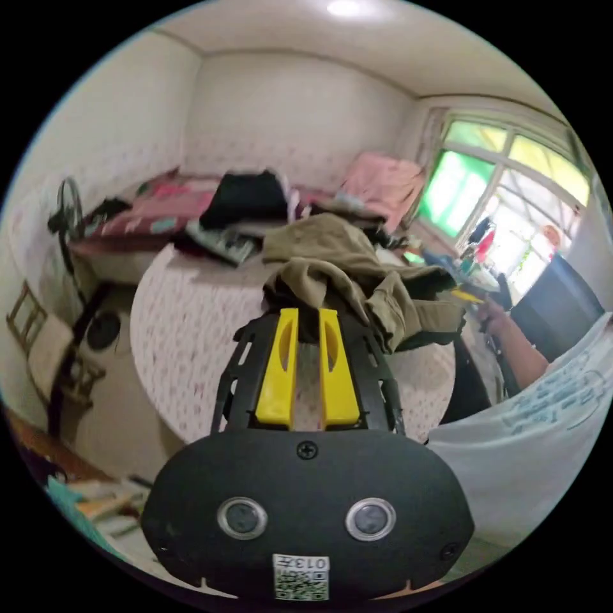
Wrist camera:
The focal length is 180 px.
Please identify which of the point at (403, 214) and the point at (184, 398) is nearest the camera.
the point at (184, 398)
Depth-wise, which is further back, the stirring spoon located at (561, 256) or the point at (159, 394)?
not found
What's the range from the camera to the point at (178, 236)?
0.477m
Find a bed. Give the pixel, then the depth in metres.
(169, 214), 0.912m
